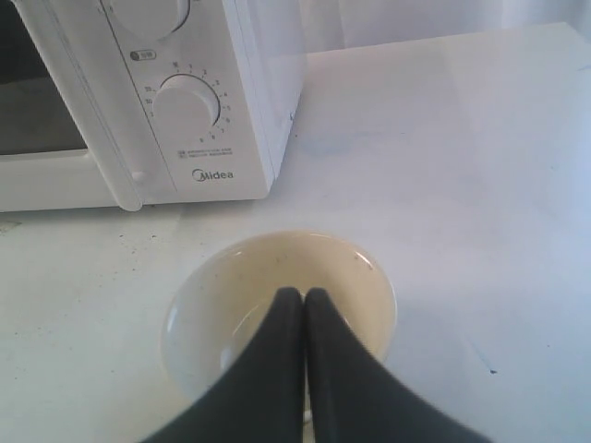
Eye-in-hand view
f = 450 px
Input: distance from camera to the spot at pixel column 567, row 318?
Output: 27.8 centimeters
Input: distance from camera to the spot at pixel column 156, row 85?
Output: 33.4 centimeters
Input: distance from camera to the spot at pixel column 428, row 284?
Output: 31.6 centimeters
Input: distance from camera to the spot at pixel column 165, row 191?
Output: 40.1 centimeters
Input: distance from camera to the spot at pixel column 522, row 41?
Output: 63.1 centimeters
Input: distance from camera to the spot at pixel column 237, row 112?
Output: 34.2 centimeters
